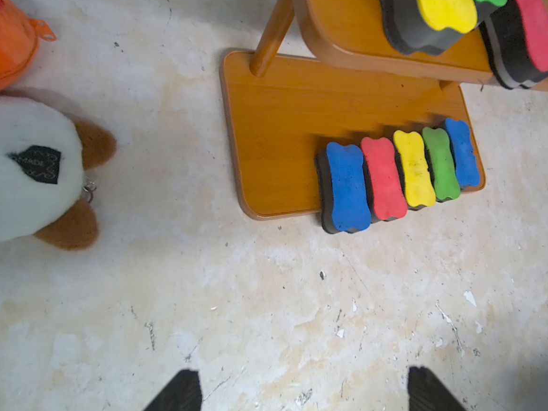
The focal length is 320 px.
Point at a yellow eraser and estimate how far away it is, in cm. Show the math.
Pixel: (408, 141)
Edges: (407, 133), (422, 205)
Size in pixels = √((422 − 407)² + (205 − 133)²) = 74 px
Physical size ≈ 6.8 cm
Distance = focal length × physical size ÷ size in pixels = 320 × 6.8 ÷ 74 = 29.4 cm
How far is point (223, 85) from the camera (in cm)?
26.1
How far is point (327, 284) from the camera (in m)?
0.267
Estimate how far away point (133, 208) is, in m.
0.216
